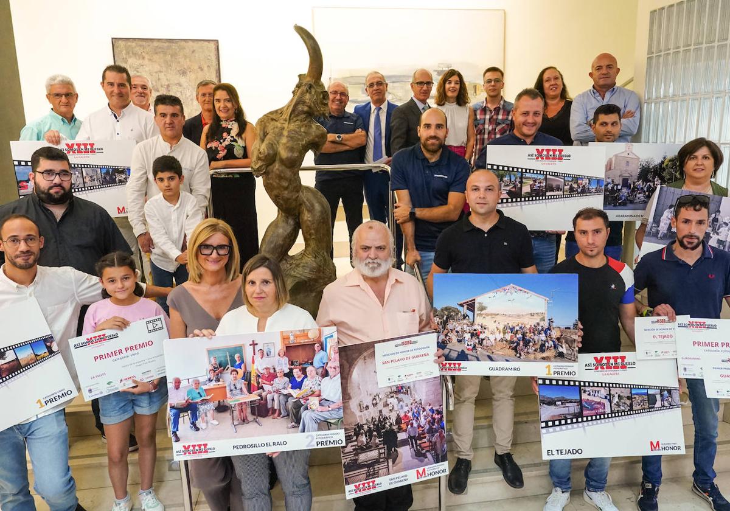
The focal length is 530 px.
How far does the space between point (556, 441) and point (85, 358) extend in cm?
220

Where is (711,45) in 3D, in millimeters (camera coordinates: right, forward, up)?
(2632, 4062, 1597)

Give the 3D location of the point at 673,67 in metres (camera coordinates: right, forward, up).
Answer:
(2.51, 4.34, 1.52)

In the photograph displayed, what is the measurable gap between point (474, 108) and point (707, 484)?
3.09 meters

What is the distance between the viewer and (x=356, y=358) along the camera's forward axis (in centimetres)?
231

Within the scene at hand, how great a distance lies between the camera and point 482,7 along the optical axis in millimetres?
7266

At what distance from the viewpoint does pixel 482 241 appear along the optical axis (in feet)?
9.19

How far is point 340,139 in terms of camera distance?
4.49 meters

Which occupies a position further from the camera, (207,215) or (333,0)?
(333,0)

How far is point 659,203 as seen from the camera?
3148mm

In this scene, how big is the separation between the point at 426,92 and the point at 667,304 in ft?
8.31

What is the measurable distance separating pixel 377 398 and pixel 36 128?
10.4ft

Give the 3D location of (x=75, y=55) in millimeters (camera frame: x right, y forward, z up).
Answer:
(-3460, 6383, 2393)

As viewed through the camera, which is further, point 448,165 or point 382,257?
point 448,165

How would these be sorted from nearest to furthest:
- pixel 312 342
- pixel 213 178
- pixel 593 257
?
pixel 312 342 < pixel 593 257 < pixel 213 178

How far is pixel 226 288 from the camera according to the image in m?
2.50

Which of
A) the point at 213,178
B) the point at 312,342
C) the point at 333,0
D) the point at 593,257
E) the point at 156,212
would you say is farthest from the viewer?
the point at 333,0

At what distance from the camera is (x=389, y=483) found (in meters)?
2.39

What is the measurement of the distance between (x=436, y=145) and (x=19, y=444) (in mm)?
2697

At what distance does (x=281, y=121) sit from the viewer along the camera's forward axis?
2969mm

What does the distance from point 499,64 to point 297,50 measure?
277 cm

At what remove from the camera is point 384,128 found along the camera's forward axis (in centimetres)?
462

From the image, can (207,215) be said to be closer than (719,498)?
No
